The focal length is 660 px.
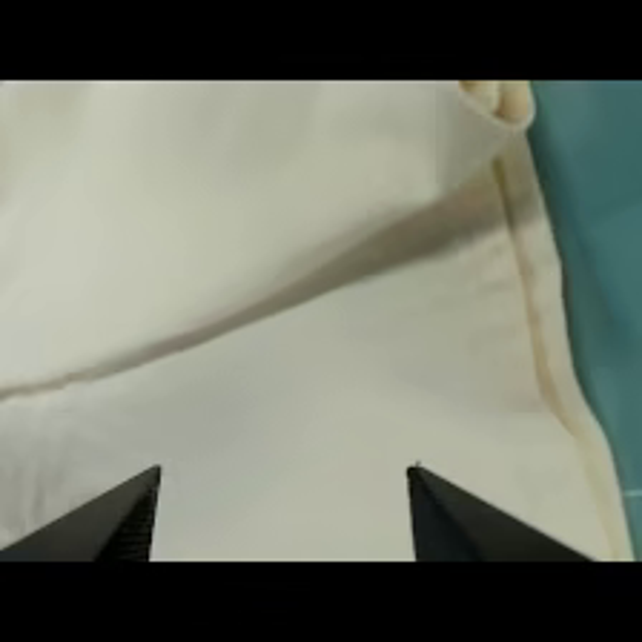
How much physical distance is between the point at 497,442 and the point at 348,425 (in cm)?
6.3

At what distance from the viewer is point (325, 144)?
0.744 feet

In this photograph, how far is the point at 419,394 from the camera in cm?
23.2

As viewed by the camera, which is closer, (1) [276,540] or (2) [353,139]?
(2) [353,139]

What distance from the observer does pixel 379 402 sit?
0.246 metres

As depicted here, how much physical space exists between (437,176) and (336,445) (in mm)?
117

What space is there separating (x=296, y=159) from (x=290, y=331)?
0.068 metres

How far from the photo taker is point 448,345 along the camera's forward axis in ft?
0.714

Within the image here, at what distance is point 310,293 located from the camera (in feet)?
0.831

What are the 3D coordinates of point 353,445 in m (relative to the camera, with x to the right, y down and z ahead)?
(0.030, 0.036, 0.262)

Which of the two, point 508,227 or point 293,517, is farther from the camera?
point 293,517

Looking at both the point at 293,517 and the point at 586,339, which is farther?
the point at 293,517

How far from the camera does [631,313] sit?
0.174 metres

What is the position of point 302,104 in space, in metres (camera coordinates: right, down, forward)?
(0.008, -0.088, 0.229)

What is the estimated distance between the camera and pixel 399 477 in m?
0.250

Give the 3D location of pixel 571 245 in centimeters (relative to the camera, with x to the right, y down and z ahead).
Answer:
(8.0, -3.1, 18.0)

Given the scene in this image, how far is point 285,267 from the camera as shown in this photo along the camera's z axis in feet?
0.845

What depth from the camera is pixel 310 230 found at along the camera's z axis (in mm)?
242

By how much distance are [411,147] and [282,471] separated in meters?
0.156

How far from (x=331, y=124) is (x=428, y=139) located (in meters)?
0.038

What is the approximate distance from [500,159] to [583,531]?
11.6 centimetres
